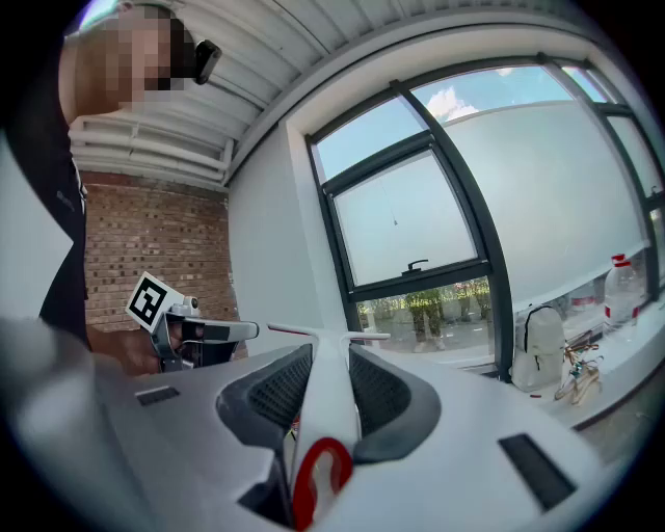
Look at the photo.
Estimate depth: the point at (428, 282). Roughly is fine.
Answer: Maybe 32 in.
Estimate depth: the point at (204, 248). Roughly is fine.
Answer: Maybe 53 in.
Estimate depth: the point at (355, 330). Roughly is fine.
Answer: Maybe 41 in.
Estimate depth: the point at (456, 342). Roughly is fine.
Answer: Maybe 30 in.
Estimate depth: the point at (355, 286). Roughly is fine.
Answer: Maybe 42 in.
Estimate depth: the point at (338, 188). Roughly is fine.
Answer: Maybe 43 in.
